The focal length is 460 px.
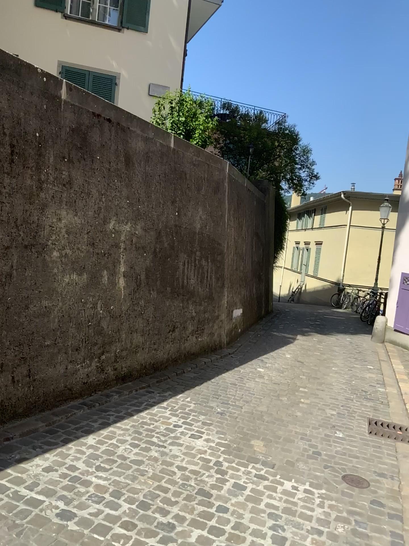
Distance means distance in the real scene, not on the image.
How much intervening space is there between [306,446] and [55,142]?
3037mm

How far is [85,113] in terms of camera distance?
149 inches

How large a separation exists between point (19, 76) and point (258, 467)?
3.12 meters

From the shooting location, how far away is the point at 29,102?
127 inches

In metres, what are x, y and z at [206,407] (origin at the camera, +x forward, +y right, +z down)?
(4.09, 0.01, 1.22)

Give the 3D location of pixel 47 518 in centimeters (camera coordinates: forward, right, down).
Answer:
(220, -77, 119)

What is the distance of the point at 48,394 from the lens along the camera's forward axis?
3.51 meters

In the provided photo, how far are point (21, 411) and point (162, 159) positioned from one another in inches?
115

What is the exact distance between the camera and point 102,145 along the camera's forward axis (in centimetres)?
401

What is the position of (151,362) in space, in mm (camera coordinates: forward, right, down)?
(4836, -576, 968)

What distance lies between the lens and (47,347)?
3.47 m

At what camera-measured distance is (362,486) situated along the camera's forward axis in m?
3.01

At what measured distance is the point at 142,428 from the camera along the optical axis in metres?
3.43

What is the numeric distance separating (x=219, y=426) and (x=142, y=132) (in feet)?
9.74

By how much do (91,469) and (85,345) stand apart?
1.35 meters

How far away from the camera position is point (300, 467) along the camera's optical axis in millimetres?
3168

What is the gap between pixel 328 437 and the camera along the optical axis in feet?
12.2

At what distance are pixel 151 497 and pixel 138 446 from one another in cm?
63
